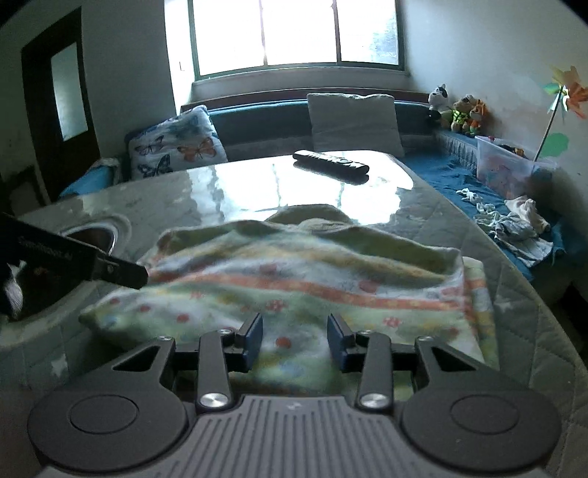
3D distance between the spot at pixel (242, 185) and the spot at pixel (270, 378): 0.363 metres.
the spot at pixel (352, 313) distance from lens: 0.174 metres.
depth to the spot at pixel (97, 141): 1.703 metres.
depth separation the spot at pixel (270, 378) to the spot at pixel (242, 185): 0.304 metres.
